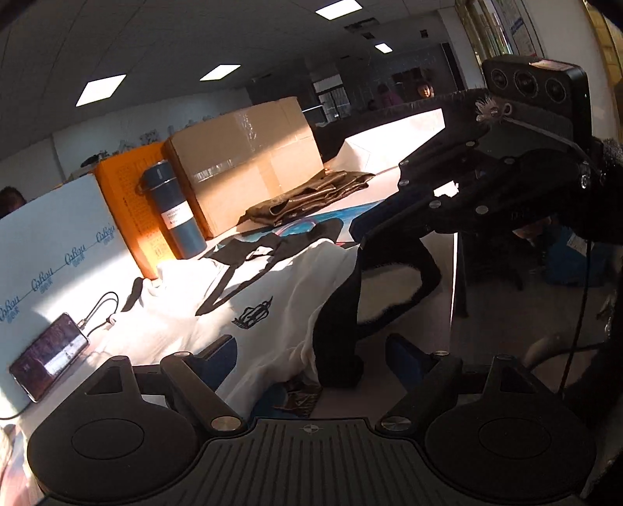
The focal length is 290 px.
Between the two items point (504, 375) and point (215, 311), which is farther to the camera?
point (215, 311)

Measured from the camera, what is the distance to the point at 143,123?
143.94 inches

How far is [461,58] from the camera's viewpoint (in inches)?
131.25

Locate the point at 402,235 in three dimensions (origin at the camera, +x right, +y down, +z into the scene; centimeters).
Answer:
(4.4, -1.6, 13.9)

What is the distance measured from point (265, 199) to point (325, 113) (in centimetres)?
512.3

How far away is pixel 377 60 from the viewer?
4.681 metres

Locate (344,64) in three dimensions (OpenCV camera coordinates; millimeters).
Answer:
(649, -4131, 4857)

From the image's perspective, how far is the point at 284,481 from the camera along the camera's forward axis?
43 millimetres

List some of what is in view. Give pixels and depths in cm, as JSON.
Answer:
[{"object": "counter", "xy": [361, 403], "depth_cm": 14.6}]

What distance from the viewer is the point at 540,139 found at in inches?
4.44

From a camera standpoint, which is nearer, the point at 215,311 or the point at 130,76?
the point at 215,311

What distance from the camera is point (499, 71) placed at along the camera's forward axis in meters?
0.126

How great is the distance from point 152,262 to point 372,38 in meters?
5.755

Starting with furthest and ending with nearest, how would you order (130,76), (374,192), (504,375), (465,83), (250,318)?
1. (465,83)
2. (130,76)
3. (374,192)
4. (250,318)
5. (504,375)

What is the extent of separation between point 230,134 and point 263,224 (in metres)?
0.265

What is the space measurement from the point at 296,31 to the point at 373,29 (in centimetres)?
152.5

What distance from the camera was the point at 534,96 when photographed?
0.110 metres

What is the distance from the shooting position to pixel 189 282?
1.298 feet
